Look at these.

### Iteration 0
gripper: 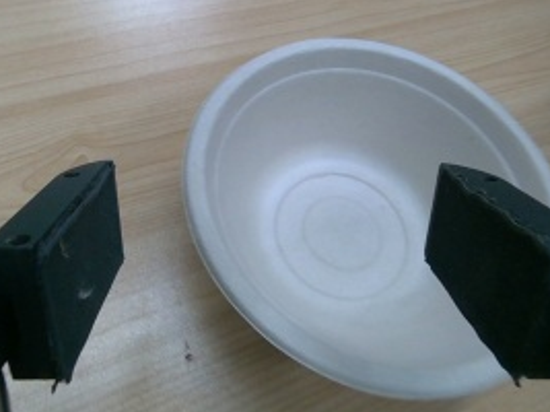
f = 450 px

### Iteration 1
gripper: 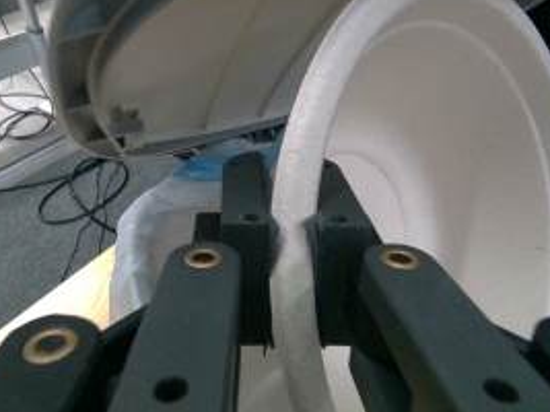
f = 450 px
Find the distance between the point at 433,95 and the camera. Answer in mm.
Around 181 millimeters.
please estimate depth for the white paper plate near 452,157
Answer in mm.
The depth is 196 millimeters.
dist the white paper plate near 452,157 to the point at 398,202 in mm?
29 millimeters or so.
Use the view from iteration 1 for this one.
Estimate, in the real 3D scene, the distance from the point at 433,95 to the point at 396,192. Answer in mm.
About 44 millimeters.
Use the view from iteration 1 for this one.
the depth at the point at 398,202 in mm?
About 203 millimeters from the camera.
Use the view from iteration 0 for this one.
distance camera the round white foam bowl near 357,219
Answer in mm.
It's 193 millimeters away.
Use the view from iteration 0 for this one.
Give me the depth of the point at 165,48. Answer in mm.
It's about 219 millimeters away.
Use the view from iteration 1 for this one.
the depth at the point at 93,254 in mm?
The depth is 1380 millimeters.
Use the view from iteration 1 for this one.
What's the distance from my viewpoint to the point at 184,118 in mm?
About 203 millimeters from the camera.
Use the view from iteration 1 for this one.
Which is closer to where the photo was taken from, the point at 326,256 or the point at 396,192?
Going with the point at 326,256.
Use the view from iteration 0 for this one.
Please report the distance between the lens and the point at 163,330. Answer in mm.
I'd say 158 millimeters.
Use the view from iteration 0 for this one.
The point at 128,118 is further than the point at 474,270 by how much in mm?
Around 102 millimeters deeper.
